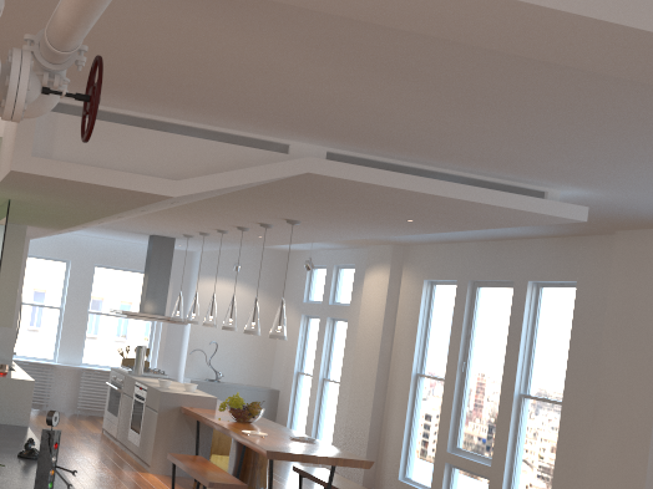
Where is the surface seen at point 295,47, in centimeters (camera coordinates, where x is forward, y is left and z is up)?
(419, 12, 74)

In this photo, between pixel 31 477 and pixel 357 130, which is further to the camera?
pixel 31 477

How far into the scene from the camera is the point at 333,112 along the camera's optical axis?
17.5ft

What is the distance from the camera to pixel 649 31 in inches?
127

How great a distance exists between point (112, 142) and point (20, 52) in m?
2.82

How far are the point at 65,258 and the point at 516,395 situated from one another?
7836mm

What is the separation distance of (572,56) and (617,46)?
0.63ft

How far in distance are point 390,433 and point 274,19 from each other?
8.68 meters

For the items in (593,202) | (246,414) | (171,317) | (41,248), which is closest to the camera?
(593,202)

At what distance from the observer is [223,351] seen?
51.4 ft

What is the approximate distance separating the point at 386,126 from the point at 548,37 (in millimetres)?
2160

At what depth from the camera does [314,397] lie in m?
14.2

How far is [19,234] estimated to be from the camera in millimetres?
10290

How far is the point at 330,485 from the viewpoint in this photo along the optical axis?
8830 millimetres

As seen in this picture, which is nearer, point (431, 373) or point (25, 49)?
point (25, 49)

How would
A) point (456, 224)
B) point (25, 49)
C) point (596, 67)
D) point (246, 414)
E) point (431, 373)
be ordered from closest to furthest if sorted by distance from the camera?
point (25, 49) → point (596, 67) → point (456, 224) → point (246, 414) → point (431, 373)

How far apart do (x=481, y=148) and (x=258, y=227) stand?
4625 mm

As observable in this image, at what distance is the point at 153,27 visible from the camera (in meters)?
4.14

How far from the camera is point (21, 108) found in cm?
312

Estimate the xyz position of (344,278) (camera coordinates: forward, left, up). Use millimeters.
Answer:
(14125, -223, -430)

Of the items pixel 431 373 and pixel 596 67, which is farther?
pixel 431 373

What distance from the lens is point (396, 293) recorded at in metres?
12.4

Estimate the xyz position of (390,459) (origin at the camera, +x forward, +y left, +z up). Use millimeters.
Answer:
(11899, -682, -2313)
